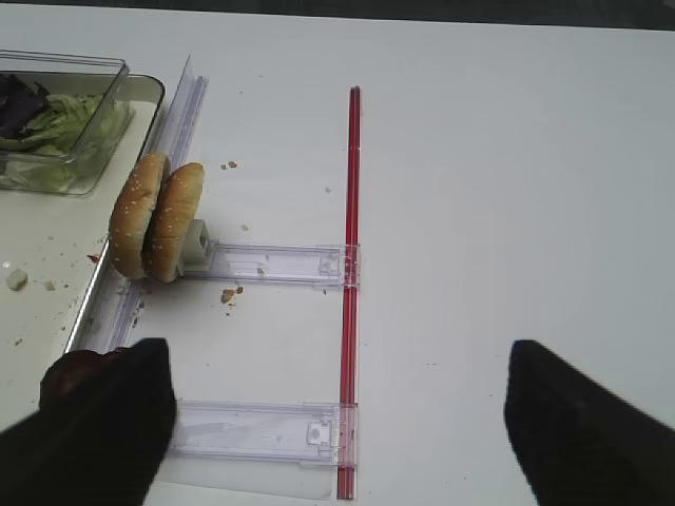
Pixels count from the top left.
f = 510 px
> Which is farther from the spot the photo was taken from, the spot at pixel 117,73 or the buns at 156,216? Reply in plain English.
The spot at pixel 117,73 is more distant.
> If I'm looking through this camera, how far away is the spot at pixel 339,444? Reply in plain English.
33.1 cm from the camera.
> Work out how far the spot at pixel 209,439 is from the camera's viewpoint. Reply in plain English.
Depth: 33.1 cm.
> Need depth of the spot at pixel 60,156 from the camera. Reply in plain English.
It's roughly 42.8 cm from the lens.
